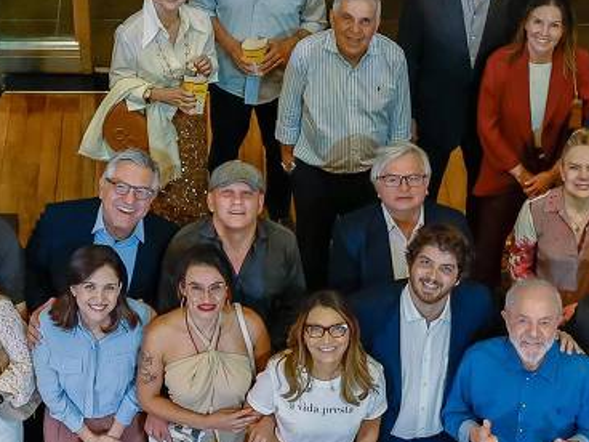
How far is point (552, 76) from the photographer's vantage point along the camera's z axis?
17.5 feet

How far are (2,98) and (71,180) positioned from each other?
725mm

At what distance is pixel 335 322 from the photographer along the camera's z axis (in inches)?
167

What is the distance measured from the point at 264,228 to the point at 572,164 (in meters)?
0.97

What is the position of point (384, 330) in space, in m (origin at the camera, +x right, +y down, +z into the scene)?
(0.26, 0.32, 4.51)

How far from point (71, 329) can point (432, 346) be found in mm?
1049

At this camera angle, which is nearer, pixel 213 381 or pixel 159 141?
pixel 213 381

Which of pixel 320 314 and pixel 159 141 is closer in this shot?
pixel 320 314

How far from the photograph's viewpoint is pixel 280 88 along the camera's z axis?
574 cm

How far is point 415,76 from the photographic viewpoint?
18.6 feet

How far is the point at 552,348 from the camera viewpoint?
4.37 meters

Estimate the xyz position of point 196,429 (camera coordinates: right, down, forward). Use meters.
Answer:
(-0.29, 0.62, 4.61)

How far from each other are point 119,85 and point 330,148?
2.49 feet

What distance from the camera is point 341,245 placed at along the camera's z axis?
16.0 ft

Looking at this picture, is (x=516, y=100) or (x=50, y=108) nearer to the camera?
(x=516, y=100)

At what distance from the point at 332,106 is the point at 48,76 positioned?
239cm

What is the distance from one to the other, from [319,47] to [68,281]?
4.52 feet

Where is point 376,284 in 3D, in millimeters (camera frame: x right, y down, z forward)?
(245, 188, 4611)

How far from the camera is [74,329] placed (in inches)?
175

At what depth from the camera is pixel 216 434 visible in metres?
4.66

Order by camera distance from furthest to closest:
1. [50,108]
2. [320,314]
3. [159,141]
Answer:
[50,108]
[159,141]
[320,314]

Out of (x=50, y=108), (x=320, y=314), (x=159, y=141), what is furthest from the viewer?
(x=50, y=108)

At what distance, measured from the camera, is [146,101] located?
5262 mm
